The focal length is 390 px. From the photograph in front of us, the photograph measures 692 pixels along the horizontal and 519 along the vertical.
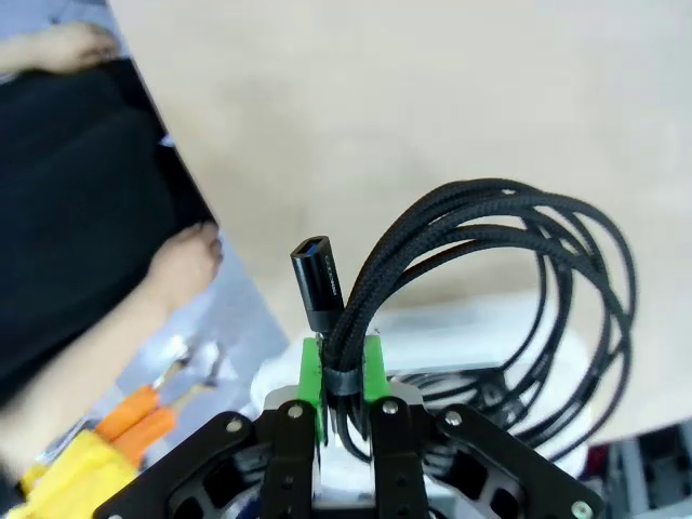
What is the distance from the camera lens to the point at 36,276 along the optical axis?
33.6cm

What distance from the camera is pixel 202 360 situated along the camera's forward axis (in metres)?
2.172

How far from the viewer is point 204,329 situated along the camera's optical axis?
2024mm

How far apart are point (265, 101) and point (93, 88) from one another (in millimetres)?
286

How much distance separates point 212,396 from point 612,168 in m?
2.490

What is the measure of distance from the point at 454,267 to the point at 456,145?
0.122 m

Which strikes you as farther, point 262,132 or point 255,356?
point 255,356

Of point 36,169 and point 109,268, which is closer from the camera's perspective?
point 36,169

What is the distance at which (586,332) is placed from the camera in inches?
14.57

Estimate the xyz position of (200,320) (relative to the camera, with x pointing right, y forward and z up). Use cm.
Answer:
(-78.0, 200.5, -29.4)

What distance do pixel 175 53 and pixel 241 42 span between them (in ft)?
0.271

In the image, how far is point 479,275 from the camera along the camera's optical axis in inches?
14.82

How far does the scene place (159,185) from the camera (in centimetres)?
49.0

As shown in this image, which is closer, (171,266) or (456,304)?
(456,304)

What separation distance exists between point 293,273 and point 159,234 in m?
0.222

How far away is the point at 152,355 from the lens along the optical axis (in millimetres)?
2293

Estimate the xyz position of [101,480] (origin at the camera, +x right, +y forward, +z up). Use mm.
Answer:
(-1137, 1376, -999)

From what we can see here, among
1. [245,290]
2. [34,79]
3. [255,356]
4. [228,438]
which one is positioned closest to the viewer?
[228,438]

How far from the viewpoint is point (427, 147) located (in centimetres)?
33.0

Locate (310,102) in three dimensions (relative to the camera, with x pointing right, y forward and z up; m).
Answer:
(-0.032, 0.337, 0.150)

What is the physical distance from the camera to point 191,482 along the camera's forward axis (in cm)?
8.1

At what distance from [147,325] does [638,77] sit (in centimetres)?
61.6

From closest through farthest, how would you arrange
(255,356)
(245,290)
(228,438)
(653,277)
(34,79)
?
(228,438), (653,277), (34,79), (245,290), (255,356)
